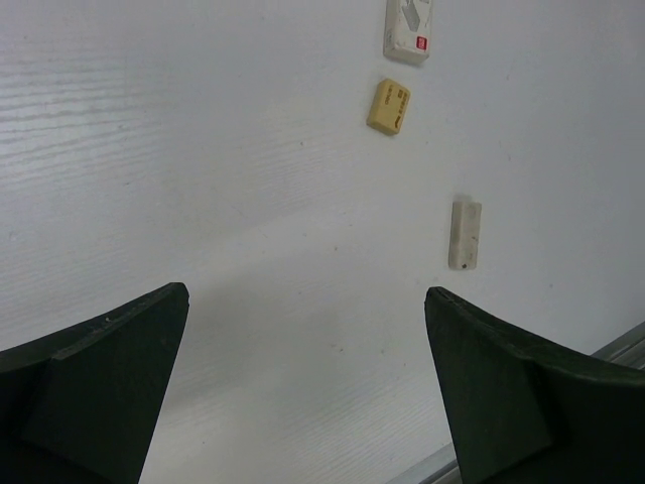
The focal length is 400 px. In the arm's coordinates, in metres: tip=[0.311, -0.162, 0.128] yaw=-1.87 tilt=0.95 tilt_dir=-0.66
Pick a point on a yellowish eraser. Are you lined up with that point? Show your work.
Yellowish eraser: at (386, 116)
Where the gripper would land if it went straight down: (233, 272)
Gap right in the picture: about 0.101 m
Gap up in the picture: about 0.106 m
Picture right, in the arm's axes = (cos(yaw), sin(yaw)) = (cos(-1.87), sin(-1.87)) = (-0.295, -0.956)
Picture up, in the arm's axes = (-sin(yaw), cos(yaw)) = (0.956, -0.295)
Move = gap right * picture right + gap up * picture up = 0.101 * (-0.295, -0.956) + 0.106 * (0.956, -0.295) = (0.072, -0.128) m
New position = tip + move = (0.311, -0.162) + (0.072, -0.128) = (0.383, -0.290) m
Distance to move = sqrt(0.072^2 + (-0.128)^2) = 0.147 m
Lined up (within 0.02 m)? 0.147 >= 0.02, so no
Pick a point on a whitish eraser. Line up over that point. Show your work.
Whitish eraser: at (408, 17)
Where the gripper would land if it went straight down: (233, 272)
Gap right in the picture: about 0.117 m
Gap up in the picture: about 0.176 m
Picture right, in the arm's axes = (cos(yaw), sin(yaw)) = (cos(-1.87), sin(-1.87)) = (-0.295, -0.956)
Picture up, in the arm's axes = (-sin(yaw), cos(yaw)) = (0.956, -0.295)
Move = gap right * picture right + gap up * picture up = 0.117 * (-0.295, -0.956) + 0.176 * (0.956, -0.295) = (0.134, -0.164) m
New position = tip + move = (0.311, -0.162) + (0.134, -0.164) = (0.445, -0.326) m
Distance to move = sqrt(0.134^2 + (-0.164)^2) = 0.212 m
Lined up already (within 0.02 m)? 0.212 >= 0.02, so no
